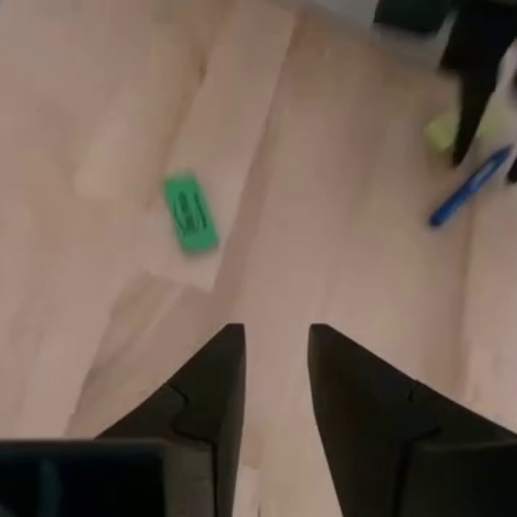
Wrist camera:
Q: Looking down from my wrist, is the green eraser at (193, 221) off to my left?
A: yep
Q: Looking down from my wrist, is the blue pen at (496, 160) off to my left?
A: nope
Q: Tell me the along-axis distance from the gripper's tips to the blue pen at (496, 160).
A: around 20.5 cm
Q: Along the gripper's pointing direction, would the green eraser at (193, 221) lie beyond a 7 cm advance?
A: yep
